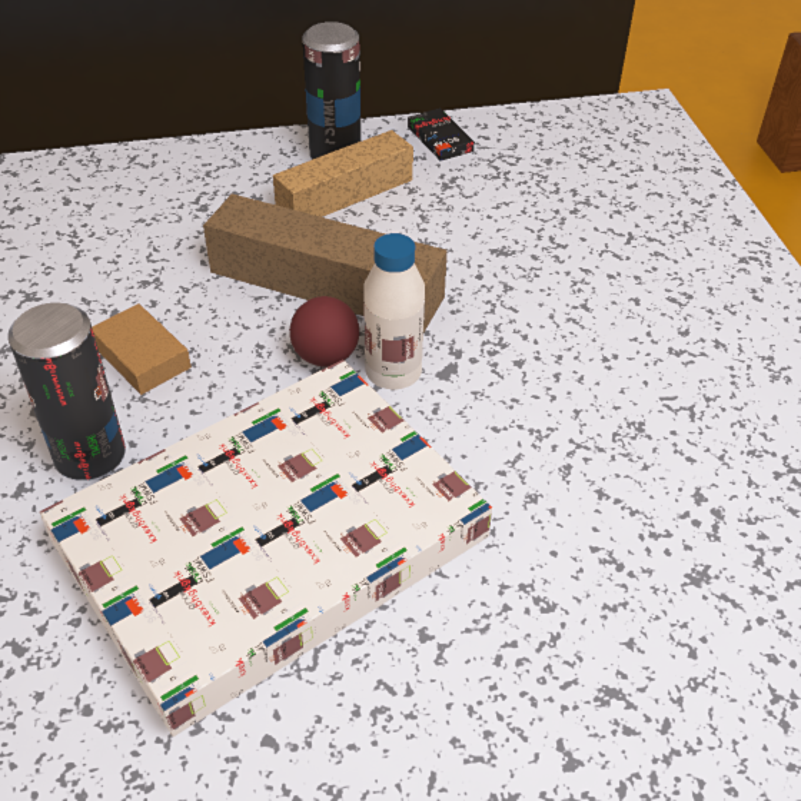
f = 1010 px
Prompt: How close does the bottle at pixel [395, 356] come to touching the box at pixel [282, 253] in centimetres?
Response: 2.6

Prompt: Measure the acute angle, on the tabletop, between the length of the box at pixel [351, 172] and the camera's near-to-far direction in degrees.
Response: 54

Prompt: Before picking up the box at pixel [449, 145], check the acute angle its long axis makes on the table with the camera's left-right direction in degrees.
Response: 63

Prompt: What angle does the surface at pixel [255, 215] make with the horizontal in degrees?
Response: 0

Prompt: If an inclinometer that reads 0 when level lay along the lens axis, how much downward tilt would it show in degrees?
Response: 47

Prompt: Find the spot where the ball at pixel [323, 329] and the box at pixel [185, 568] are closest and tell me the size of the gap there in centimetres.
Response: 1.4

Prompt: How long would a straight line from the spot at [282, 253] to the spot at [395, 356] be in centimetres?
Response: 15.0

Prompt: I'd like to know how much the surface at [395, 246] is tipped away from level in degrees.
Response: 0

